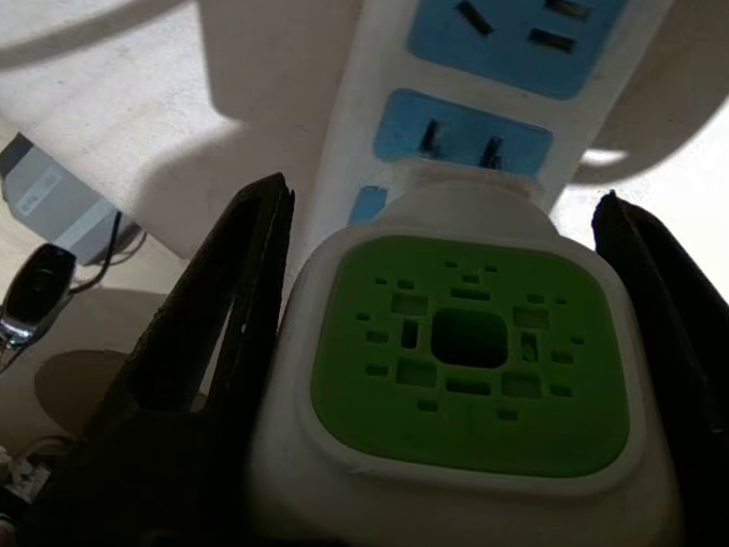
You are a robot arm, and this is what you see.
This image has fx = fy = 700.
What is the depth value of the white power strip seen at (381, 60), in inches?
5 in.
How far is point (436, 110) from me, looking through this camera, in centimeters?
13 cm.
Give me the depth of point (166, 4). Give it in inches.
6 in.
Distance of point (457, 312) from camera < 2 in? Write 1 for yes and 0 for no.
0
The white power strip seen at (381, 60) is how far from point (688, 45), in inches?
3 in.
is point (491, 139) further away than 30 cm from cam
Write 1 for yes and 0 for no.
0
